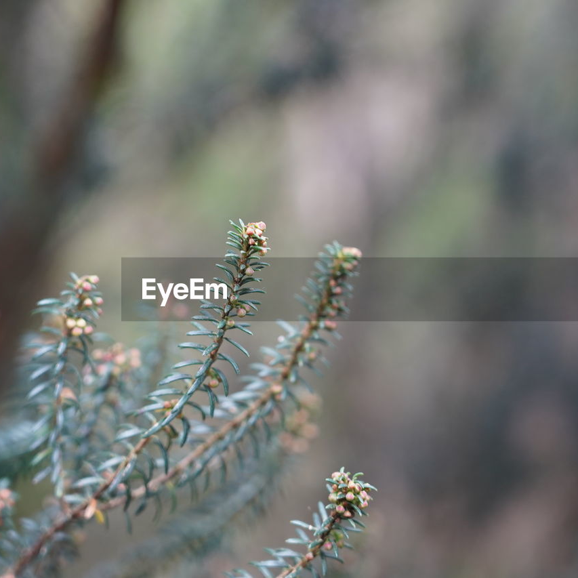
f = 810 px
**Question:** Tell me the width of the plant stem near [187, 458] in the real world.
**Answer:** The real width of the plant stem near [187, 458] is roughly 15mm.

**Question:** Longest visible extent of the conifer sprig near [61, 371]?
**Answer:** Judging from the image, the conifer sprig near [61, 371] is about 67mm long.

